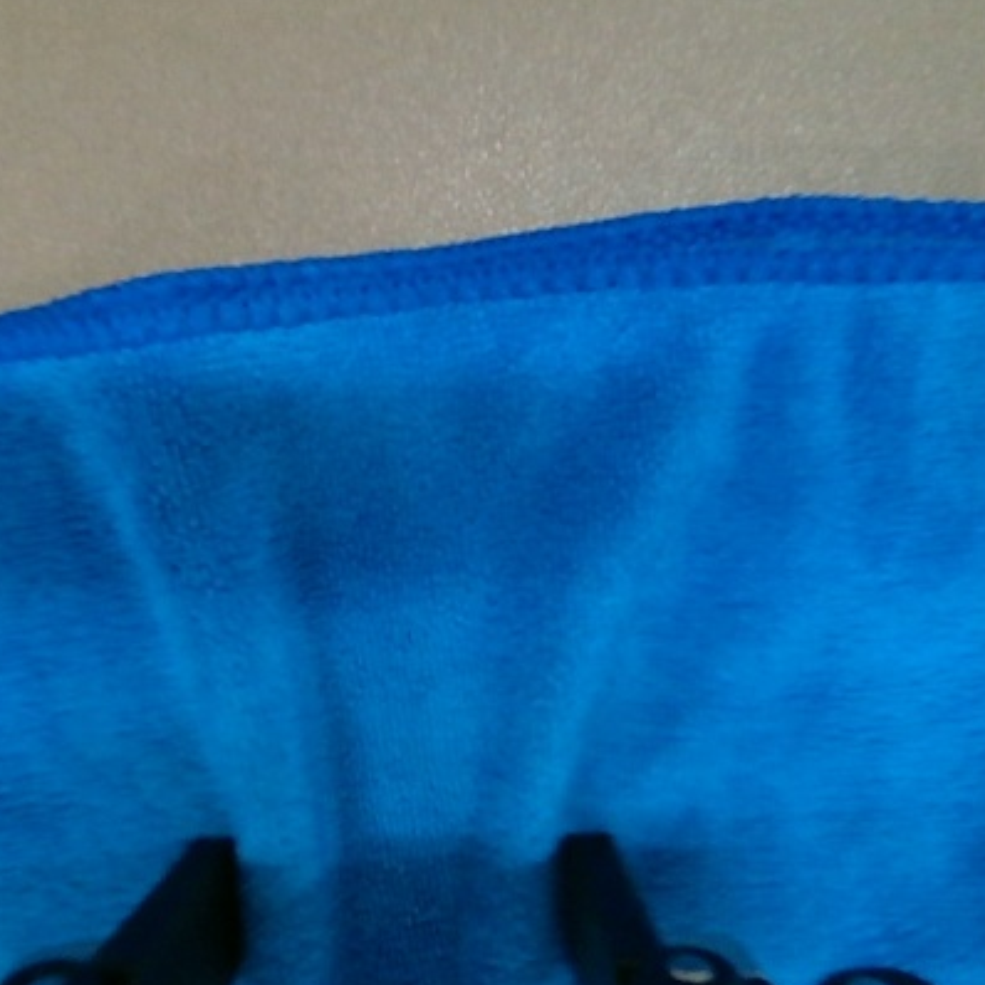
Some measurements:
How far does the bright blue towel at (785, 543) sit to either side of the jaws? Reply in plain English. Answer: Just about 2.3in right.
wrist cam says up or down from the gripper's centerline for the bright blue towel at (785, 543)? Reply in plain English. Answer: Needs to go up.
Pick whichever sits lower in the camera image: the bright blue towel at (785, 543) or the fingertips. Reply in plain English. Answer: The fingertips are lower in the camera image.
